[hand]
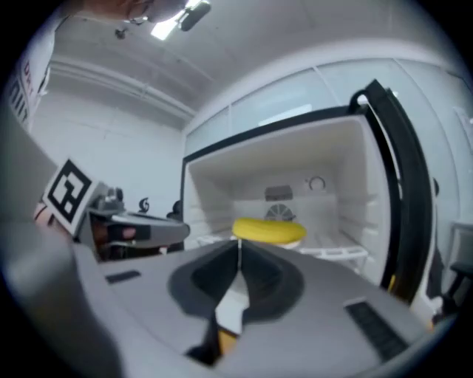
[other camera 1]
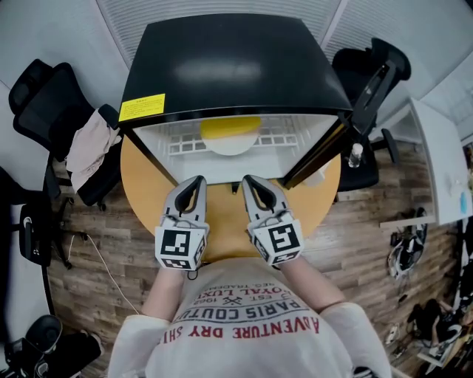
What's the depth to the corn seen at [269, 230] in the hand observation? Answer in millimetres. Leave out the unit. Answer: 174
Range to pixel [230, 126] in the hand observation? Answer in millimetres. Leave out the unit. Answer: 1174
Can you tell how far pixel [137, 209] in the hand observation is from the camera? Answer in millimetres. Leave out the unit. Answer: 1271
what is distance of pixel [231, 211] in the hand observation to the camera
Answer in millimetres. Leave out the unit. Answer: 398
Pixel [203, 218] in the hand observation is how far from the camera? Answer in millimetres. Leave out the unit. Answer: 291
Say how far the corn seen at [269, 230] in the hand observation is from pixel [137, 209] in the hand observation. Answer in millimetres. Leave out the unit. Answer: 1873
